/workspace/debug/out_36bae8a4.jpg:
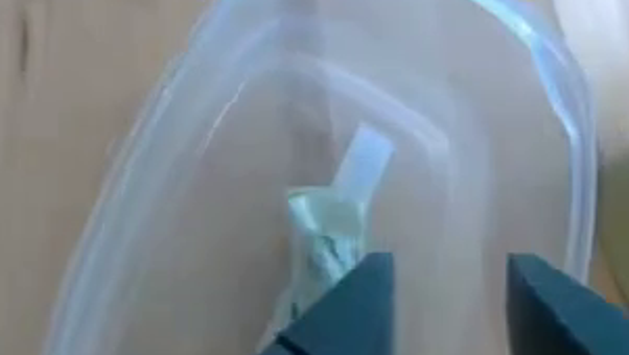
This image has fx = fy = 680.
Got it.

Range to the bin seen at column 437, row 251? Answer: 19.0 cm
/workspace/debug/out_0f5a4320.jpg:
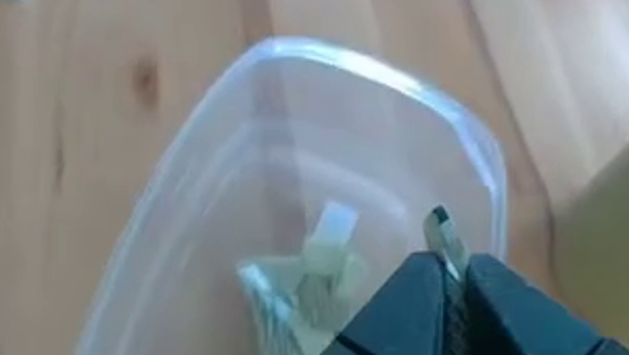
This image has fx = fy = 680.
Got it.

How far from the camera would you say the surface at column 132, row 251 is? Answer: 21.5 cm
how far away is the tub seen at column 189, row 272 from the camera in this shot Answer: 21.5 cm
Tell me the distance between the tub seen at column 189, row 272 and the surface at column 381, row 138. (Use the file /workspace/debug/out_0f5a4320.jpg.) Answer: 8.7 cm
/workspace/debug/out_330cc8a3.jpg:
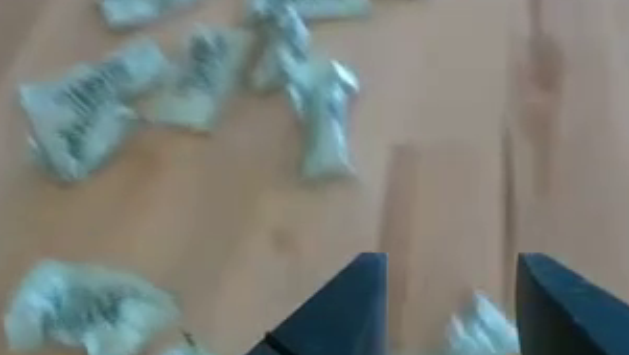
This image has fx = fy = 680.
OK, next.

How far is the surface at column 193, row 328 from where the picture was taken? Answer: 23.0 cm
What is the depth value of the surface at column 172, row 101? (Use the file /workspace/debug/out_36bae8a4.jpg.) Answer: 17.6 cm
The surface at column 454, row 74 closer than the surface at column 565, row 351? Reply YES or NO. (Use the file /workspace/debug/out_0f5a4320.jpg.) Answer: NO
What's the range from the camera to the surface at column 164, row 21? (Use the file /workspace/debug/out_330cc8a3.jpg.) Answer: 32.7 cm
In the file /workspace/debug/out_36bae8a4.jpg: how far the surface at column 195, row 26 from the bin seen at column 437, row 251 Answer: 9.0 cm
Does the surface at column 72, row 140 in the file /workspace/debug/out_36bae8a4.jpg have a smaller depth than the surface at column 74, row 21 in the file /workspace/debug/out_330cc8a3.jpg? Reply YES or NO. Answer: YES
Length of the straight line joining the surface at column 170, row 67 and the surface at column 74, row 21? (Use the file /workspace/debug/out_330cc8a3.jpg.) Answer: 6.5 cm
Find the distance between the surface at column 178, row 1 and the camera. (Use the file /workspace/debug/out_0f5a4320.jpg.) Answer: 26.0 cm
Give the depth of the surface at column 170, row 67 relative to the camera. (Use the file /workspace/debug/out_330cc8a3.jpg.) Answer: 30.5 cm
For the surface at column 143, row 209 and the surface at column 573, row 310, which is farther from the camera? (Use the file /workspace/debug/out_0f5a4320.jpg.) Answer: the surface at column 573, row 310
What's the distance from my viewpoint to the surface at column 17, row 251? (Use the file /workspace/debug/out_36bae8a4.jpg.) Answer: 15.4 cm
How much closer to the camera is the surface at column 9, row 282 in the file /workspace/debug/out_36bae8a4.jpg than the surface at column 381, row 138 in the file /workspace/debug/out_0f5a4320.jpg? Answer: 10.4 cm
